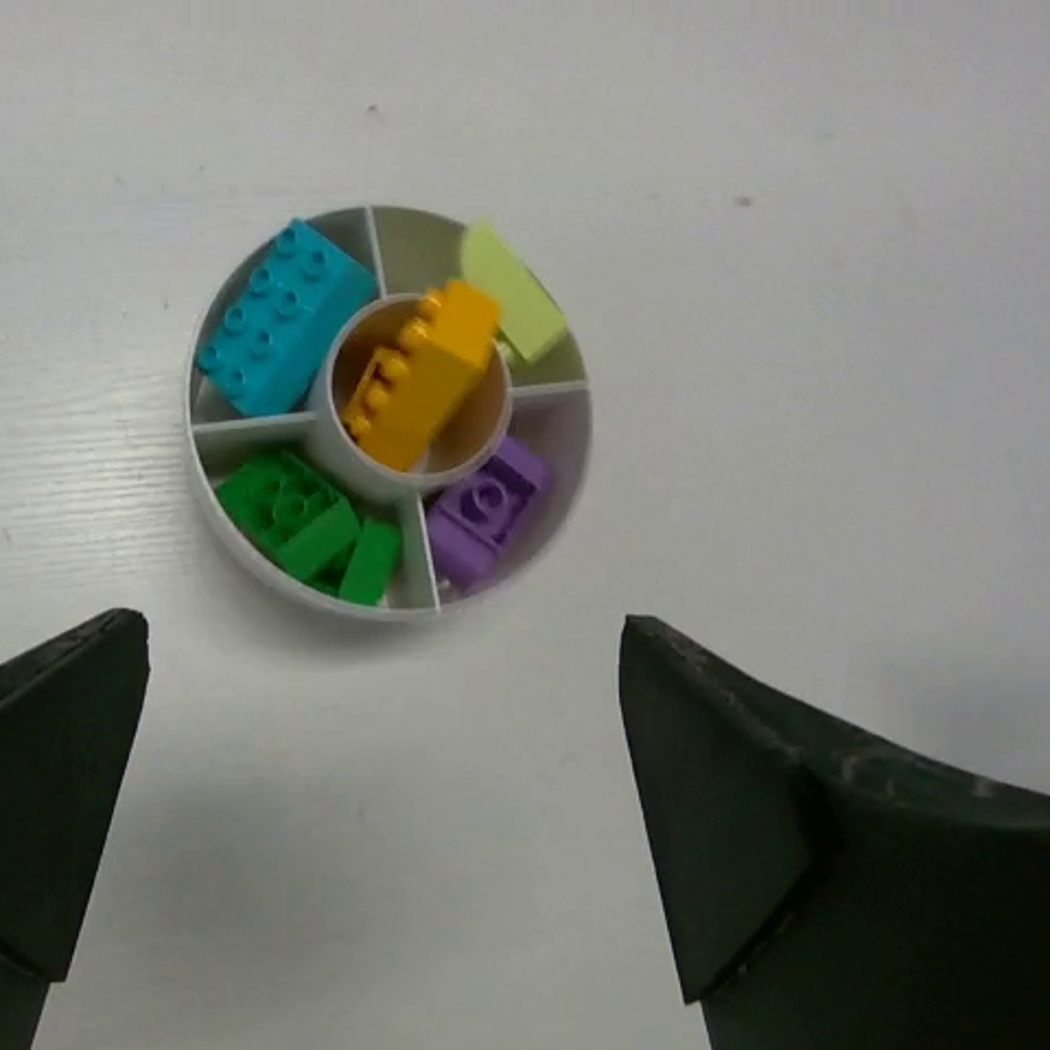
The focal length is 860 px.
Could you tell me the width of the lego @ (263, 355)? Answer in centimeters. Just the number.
3.5
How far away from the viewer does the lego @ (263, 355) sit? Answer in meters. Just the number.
0.278
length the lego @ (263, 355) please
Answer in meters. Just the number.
0.061
